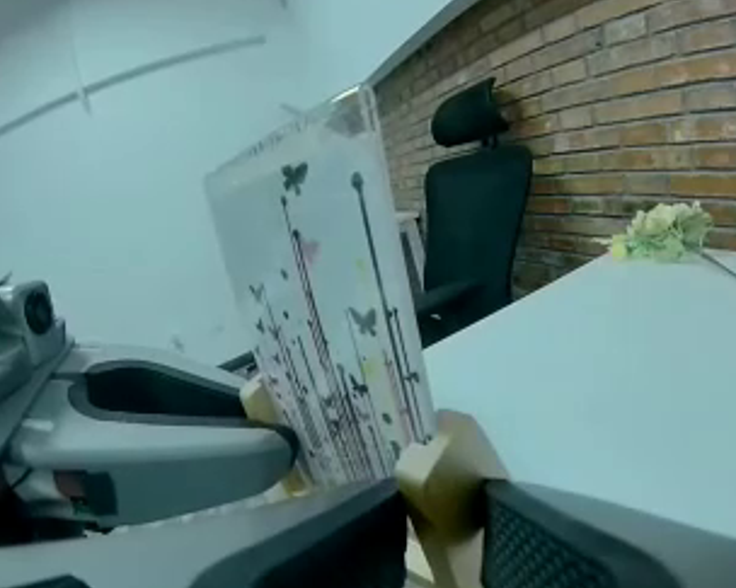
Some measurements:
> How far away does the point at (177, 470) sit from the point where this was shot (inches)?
4
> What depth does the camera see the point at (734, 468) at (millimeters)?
166
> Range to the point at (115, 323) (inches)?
92
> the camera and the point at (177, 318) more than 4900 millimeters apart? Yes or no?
no
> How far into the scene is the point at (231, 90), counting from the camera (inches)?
89
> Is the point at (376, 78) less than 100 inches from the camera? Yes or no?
yes
